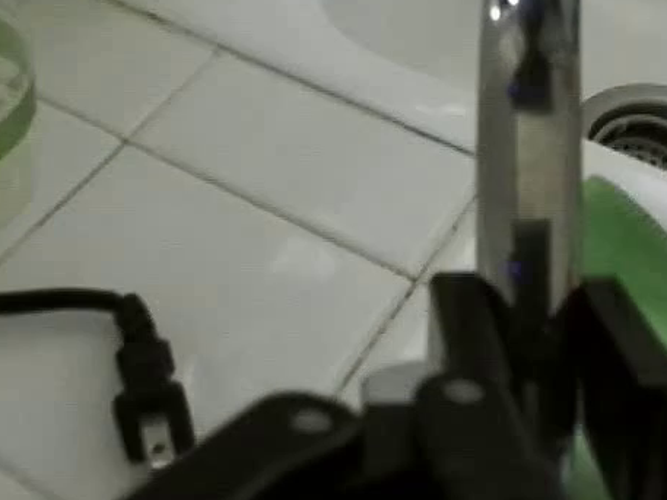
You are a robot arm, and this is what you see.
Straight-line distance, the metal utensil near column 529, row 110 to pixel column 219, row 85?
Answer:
23.5 centimetres
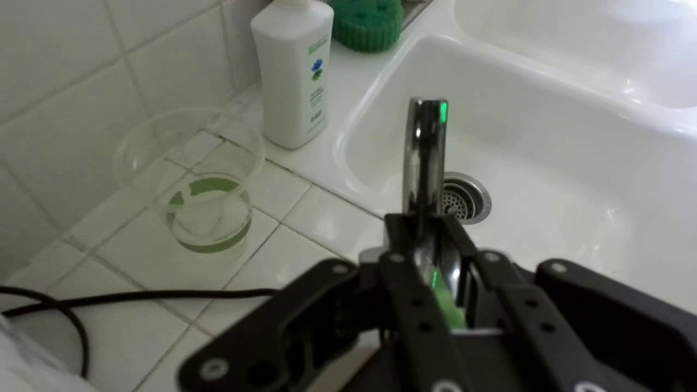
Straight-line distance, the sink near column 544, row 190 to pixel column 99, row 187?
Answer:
65.1 centimetres
